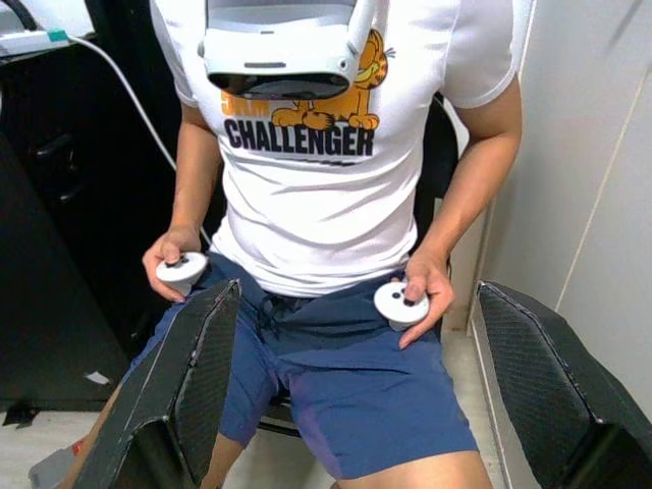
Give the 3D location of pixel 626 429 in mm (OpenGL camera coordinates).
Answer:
(47, -30, -65)

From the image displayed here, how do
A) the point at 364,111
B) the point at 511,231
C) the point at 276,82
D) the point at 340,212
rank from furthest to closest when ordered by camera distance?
the point at 511,231 > the point at 340,212 > the point at 364,111 > the point at 276,82

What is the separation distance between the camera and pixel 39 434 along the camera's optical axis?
0.99 metres

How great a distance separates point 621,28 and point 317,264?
0.42 metres

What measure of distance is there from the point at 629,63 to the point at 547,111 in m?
0.20

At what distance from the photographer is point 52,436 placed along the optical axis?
38.89 inches

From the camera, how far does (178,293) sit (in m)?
0.58

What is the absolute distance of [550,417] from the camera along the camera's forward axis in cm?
7.9

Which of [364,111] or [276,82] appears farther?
[364,111]

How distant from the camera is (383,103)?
449 mm

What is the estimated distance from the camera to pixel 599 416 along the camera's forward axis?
67 mm

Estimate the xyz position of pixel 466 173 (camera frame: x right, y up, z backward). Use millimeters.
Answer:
(198, 90, -595)

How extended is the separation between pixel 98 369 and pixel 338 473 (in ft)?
2.10

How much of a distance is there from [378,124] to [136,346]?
2.355 feet

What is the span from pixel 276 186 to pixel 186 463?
46.0cm

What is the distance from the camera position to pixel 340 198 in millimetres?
515

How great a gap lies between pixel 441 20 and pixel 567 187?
285 millimetres

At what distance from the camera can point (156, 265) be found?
57.7 cm

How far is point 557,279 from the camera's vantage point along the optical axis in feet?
1.91

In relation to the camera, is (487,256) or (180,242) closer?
(180,242)

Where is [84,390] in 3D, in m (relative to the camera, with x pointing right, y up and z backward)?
(-0.544, -0.344, -0.928)

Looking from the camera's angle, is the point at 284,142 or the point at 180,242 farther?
the point at 180,242

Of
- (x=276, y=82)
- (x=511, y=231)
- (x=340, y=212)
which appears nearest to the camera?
(x=276, y=82)
